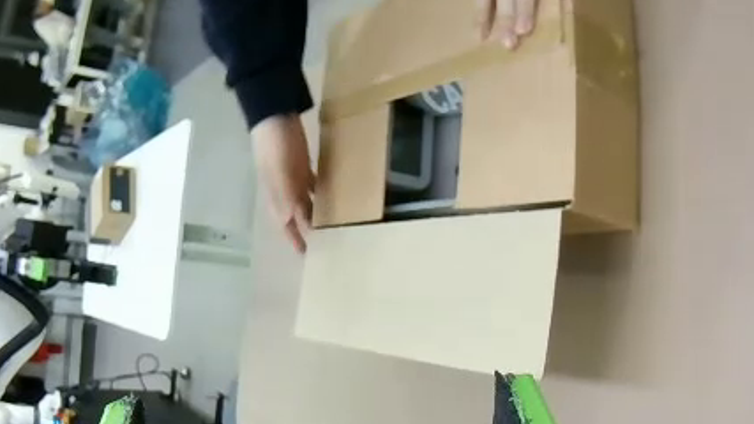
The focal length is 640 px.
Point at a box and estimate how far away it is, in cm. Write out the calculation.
Pixel: (113, 182)
Opposite edges: (112, 165), (112, 242)
Size in the image = 242 - 165 = 77 px
Actual size ~ 26.0 cm
Distance from the camera = focal length * actual size / size in the image = 640 * 26.0 / 77 = 216.1 cm
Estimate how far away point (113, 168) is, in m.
2.081
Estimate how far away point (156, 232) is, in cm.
183.8
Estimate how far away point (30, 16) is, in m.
5.211
